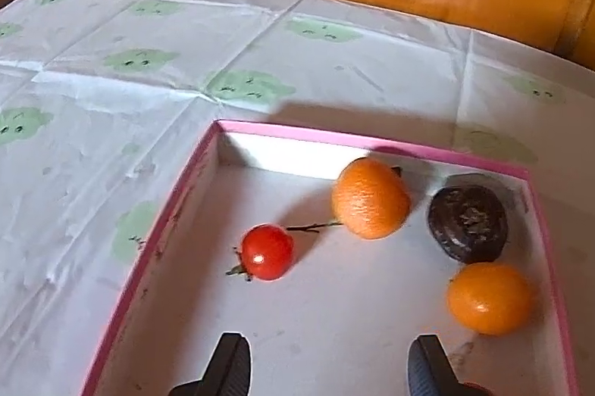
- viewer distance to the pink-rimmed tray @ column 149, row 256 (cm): 19.4
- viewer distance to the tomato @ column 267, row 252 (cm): 20.6
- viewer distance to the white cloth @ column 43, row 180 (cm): 25.6
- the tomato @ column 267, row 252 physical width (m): 0.025
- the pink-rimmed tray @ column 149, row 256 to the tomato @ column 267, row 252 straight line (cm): 5.3
